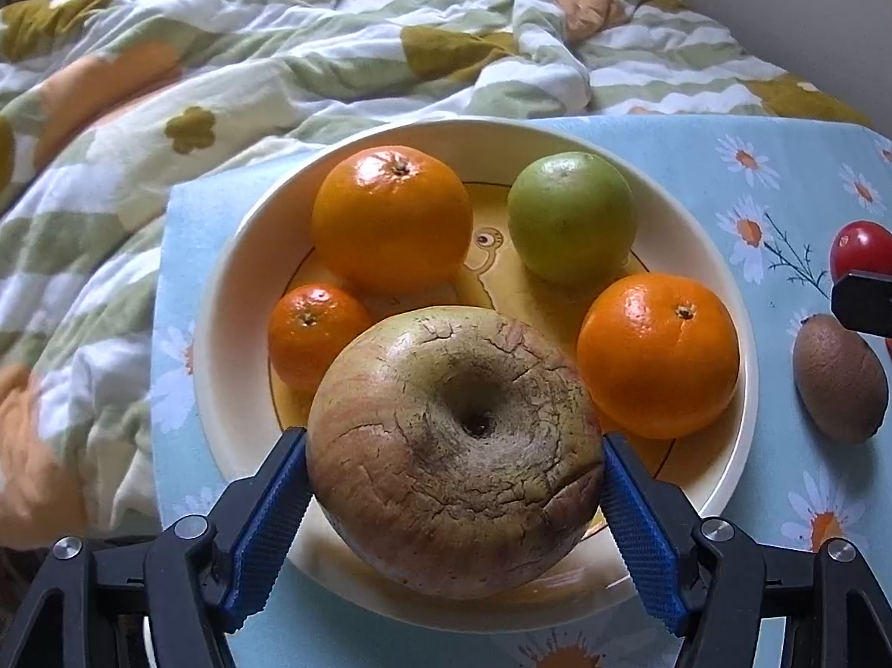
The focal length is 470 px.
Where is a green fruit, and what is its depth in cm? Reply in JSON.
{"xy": [571, 211], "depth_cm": 15.5}
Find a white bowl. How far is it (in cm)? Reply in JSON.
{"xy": [263, 259], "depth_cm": 16.4}
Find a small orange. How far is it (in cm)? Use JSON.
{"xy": [659, 337], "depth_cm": 12.7}
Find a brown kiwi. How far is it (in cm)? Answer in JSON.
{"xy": [836, 368], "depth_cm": 15.1}
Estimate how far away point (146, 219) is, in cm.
43.7
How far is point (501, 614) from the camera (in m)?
0.10
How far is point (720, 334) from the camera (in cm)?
12.9
